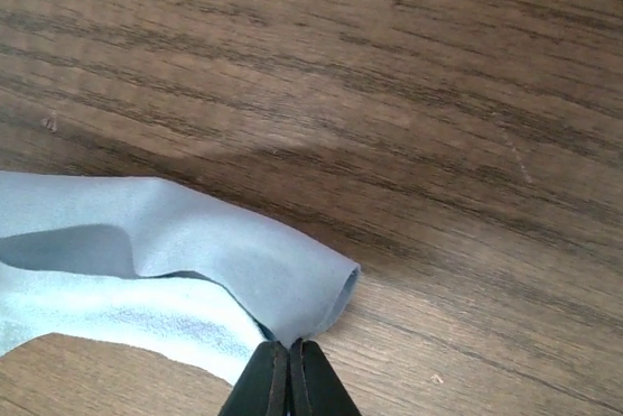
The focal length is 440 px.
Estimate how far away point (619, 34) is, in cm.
8.8
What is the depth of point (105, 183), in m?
0.11
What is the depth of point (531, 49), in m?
0.09
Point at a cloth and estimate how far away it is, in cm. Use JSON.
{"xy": [146, 264], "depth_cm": 10.8}
